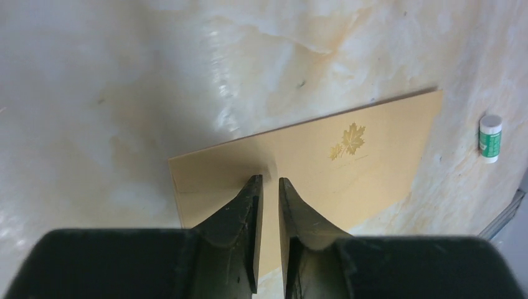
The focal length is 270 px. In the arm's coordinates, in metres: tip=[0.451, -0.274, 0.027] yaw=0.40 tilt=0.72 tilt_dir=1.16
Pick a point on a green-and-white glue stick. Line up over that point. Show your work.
Green-and-white glue stick: pixel (490, 130)
Spot straight below the gripper: (261, 179)
Offset right in the picture ≈ 0.291 m
Offset up in the picture ≈ -0.020 m (measured parallel to the ground, though from here the point appears above the landing spot)
Picture right, in the arm's axes = (cos(yaw), sin(yaw)) = (cos(0.40), sin(0.40)) = (0.921, 0.389)
Picture up, in the arm's axes = (-sin(yaw), cos(yaw)) = (-0.389, 0.921)
Move = offset right × picture right + offset up × picture up = 0.291 × (0.921, 0.389) + (-0.020) × (-0.389, 0.921) = (0.276, 0.095) m
Goal = tip + move = (0.451, -0.274) + (0.276, 0.095) = (0.727, -0.179) m
Length of the move = √(0.276² + 0.095²) = 0.292 m
Lined up to begin with (within 0.02 m)? 0.292 ≥ 0.02, so no
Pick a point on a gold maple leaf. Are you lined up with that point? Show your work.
Gold maple leaf: pixel (352, 141)
Spot straight below the gripper: (261, 179)
Offset right in the picture ≈ 0.072 m
Offset up in the picture ≈ 0.009 m
Picture right, in the arm's axes = (cos(yaw), sin(yaw)) = (cos(0.40), sin(0.40)) = (0.921, 0.389)
Picture up, in the arm's axes = (-sin(yaw), cos(yaw)) = (-0.389, 0.921)
Move = offset right × picture right + offset up × picture up = 0.072 × (0.921, 0.389) + 0.009 × (-0.389, 0.921) = (0.063, 0.036) m
Goal = tip + move = (0.451, -0.274) + (0.063, 0.036) = (0.514, -0.238) m
Length of the move = √(0.063² + 0.036²) = 0.073 m
Lined up (within 0.02 m)? 0.073 ≥ 0.02, so no
